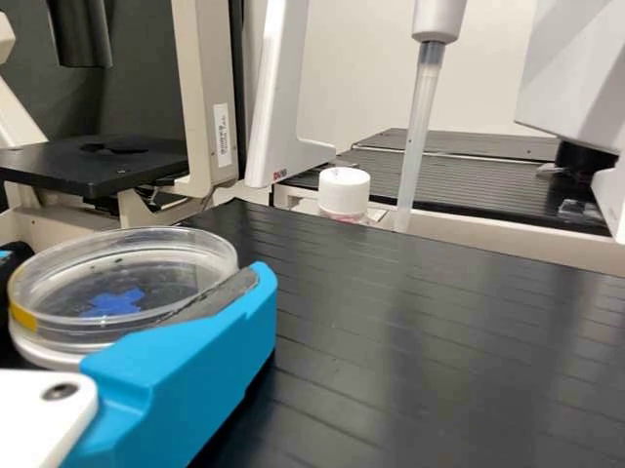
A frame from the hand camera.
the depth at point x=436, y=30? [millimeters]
281mm or so.
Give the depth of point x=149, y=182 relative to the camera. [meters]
0.360m from the camera.
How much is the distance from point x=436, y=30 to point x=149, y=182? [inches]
9.5in or so.
